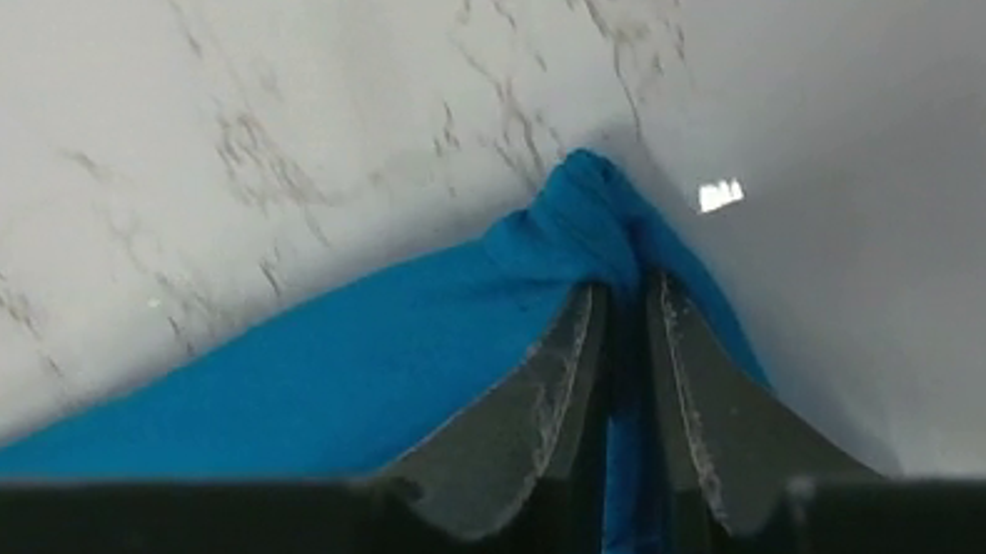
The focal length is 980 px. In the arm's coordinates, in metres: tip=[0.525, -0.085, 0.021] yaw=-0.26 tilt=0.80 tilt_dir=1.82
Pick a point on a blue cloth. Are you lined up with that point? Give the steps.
Blue cloth: at (323, 393)
Spot straight below the gripper: (629, 305)
Error right in the picture ≈ -0.070 m
Error up in the picture ≈ -0.029 m
Picture right, in the arm's axes = (cos(yaw), sin(yaw)) = (cos(-0.26), sin(-0.26)) = (0.966, -0.257)
Picture up, in the arm's axes = (-sin(yaw), cos(yaw)) = (0.257, 0.966)
Move = error right × picture right + error up × picture up = -0.070 × (0.966, -0.257) + (-0.029) × (0.257, 0.966) = (-0.075, -0.010) m
New position = tip + move = (0.525, -0.085) + (-0.075, -0.010) = (0.450, -0.095) m
Length of the move = √((-0.075)² + (-0.010)²) = 0.076 m
Lined up (within 0.02 m)? 0.076 ≥ 0.02, so no
